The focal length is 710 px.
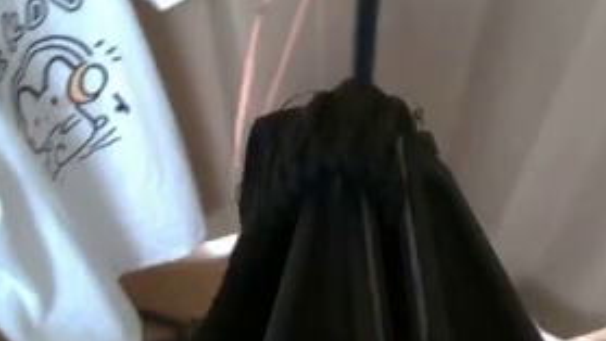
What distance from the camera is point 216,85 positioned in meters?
1.071

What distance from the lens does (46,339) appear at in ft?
3.033

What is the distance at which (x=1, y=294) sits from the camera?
79.7cm

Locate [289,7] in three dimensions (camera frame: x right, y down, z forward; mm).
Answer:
(-15, -212, 937)

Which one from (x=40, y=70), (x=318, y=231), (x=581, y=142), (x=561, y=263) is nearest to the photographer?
(x=318, y=231)

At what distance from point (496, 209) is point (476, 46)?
335 millimetres

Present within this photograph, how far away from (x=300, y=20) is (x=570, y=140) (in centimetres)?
40.2

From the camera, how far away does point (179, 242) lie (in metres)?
1.110

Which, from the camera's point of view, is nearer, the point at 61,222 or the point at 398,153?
the point at 398,153

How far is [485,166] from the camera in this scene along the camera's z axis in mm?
1079

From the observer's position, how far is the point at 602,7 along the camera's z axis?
0.791m

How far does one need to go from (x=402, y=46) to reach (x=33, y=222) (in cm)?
50.6

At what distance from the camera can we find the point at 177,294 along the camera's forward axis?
4.743ft

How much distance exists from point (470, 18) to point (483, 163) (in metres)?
0.275

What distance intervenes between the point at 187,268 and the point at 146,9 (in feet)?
2.166

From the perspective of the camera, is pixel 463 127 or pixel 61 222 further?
pixel 463 127

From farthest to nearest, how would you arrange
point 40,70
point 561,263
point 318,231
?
1. point 561,263
2. point 40,70
3. point 318,231

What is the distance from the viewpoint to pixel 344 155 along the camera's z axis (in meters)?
0.111

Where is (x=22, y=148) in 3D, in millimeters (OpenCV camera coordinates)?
(-276, -21, 715)

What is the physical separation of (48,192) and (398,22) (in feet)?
1.542

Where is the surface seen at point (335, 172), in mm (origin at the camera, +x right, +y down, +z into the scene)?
(5, 0, 111)

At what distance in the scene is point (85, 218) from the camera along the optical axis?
953mm
